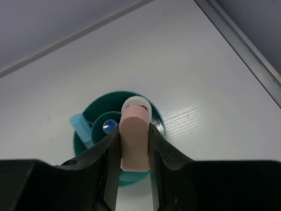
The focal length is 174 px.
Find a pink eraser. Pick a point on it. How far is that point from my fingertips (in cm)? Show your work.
Where the fingertips would meet: pixel (135, 129), depth ≈ 14.9 cm
Pink eraser: pixel (133, 147), depth ≈ 13.8 cm
Ahead = object depth − fingertip depth = 13.8 − 14.9 = -1.1 cm
Right of the fingertips ≈ -0.1 cm
Down from the fingertips ≈ 1.3 cm
Straight-line distance = √(ahead² + right² + down²) = √((-1.1)² + (-0.1)² + 1.3²) = 1.7 cm
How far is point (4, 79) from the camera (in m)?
0.483
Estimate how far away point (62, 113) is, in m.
0.407
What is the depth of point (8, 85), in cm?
47.2
